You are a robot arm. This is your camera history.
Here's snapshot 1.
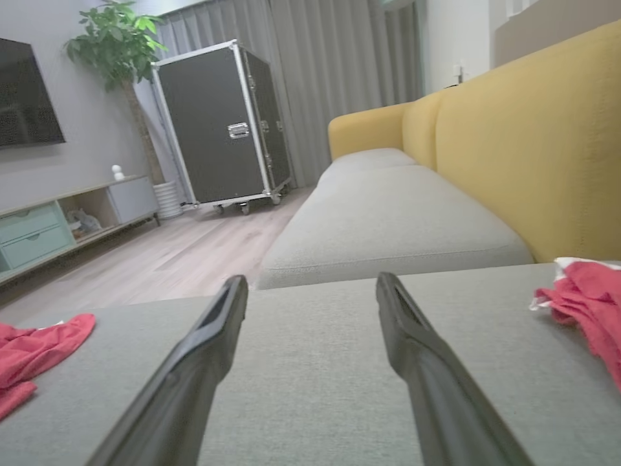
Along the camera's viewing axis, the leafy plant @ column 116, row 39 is 2.72 meters out.
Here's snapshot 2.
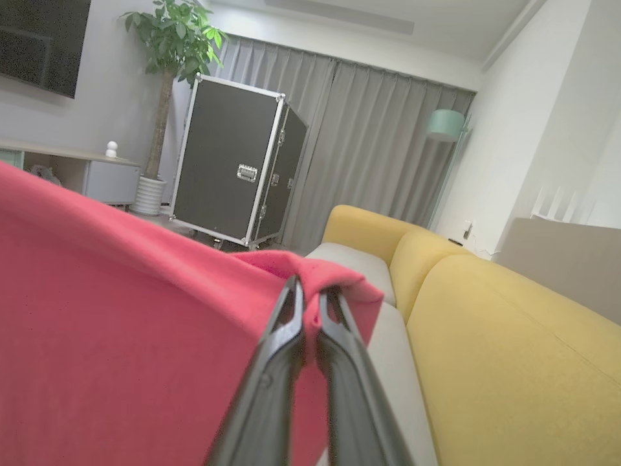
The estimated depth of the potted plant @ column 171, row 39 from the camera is 2.72 meters.
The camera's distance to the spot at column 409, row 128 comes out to 3.29 meters.
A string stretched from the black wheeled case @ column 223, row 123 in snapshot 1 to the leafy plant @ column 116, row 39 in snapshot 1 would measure 1.22 meters.
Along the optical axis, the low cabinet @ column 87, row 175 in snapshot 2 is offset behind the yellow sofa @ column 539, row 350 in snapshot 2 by 1.75 meters.
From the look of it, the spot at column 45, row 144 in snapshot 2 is 2.21 meters from the camera.
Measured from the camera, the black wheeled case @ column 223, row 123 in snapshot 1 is 2.57 meters away.
